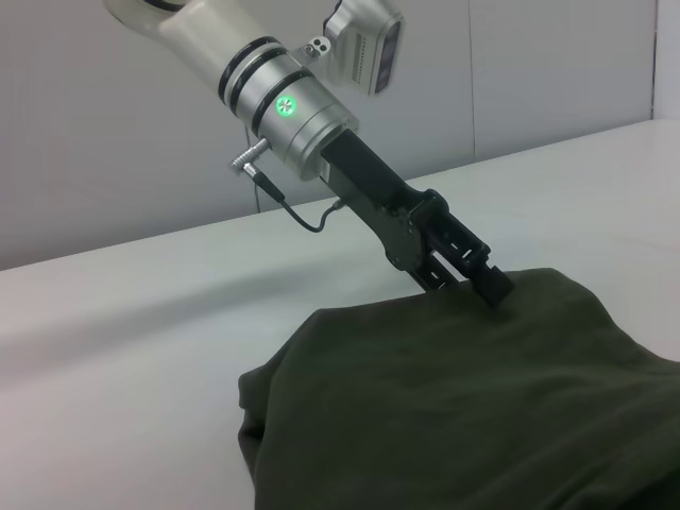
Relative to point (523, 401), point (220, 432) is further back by 83 mm.
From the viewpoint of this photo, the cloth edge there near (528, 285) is 423 mm away.
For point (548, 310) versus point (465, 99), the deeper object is point (465, 99).
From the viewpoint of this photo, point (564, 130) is 1147 mm away.
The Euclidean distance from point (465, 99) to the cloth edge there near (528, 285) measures 681 mm.
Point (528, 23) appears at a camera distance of 1056 mm.
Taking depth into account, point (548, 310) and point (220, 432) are 209 mm apart.
